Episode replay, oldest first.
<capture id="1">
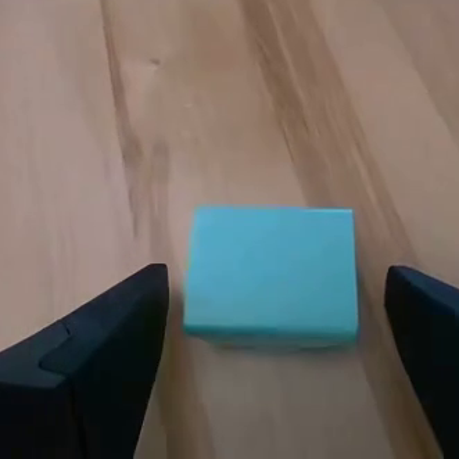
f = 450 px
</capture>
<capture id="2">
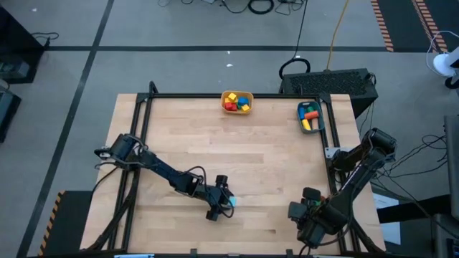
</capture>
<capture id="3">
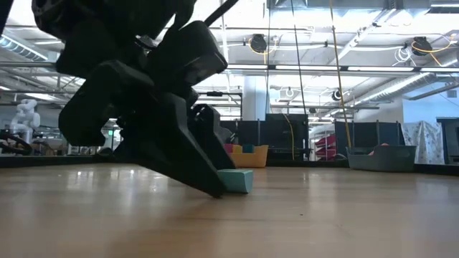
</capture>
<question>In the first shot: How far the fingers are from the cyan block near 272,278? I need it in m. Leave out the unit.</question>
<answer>0.015</answer>
